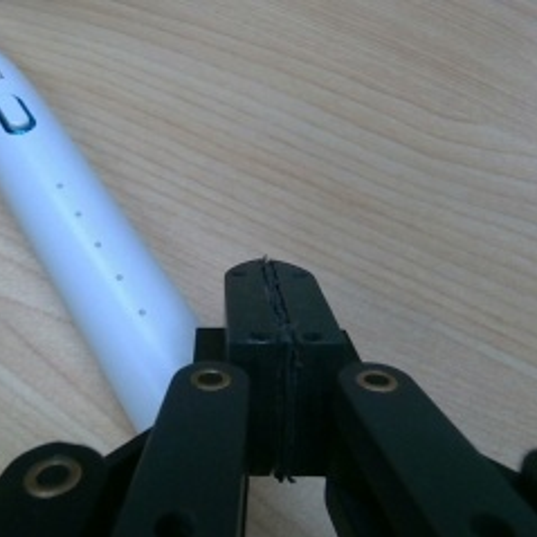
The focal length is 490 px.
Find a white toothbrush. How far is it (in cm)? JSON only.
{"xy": [133, 317], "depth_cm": 9.5}
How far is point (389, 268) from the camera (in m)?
0.140
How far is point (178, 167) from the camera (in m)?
0.153
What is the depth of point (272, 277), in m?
0.101
